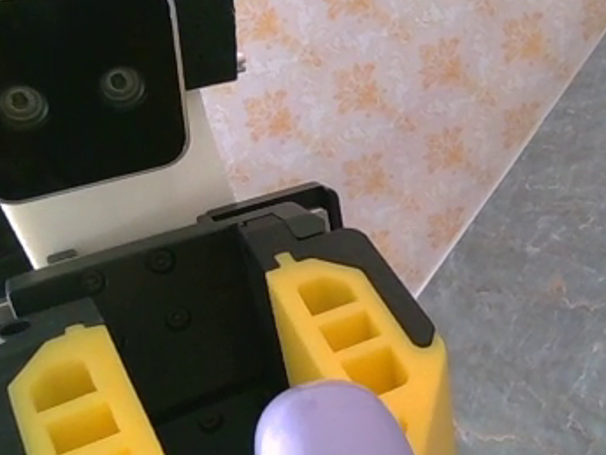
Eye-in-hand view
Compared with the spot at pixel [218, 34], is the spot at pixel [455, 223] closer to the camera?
no
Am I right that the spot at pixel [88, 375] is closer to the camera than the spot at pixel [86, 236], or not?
yes
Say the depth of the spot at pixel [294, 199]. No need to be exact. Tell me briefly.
Roughly 19 centimetres from the viewpoint.
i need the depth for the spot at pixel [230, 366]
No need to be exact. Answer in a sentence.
I'd estimate 17 centimetres.
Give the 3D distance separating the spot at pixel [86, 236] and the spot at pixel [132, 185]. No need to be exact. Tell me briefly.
Straight line: 2 centimetres.
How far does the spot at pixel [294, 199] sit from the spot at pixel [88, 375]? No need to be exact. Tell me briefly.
8 centimetres
